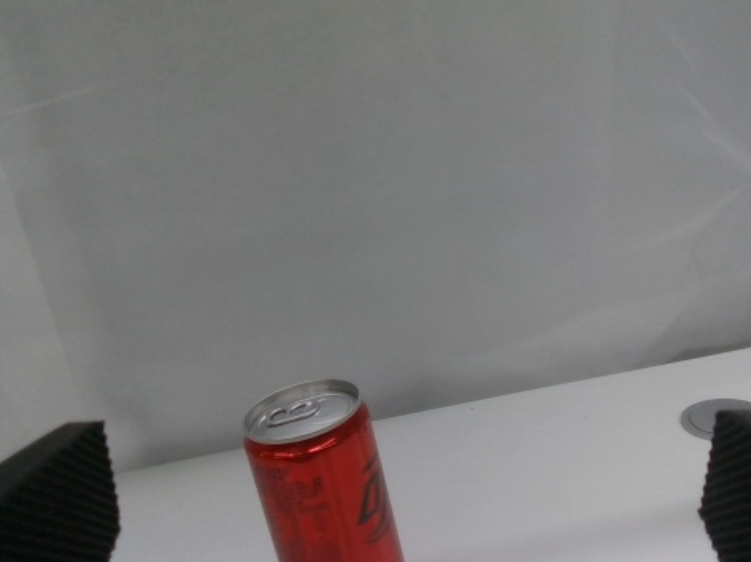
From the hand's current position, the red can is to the left.
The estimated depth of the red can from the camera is 12 inches.
